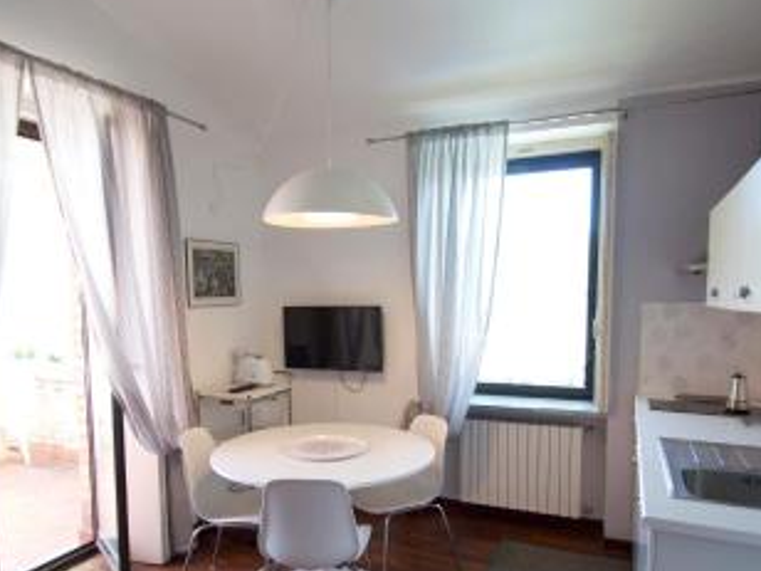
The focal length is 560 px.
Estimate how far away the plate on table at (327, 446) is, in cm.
255.9
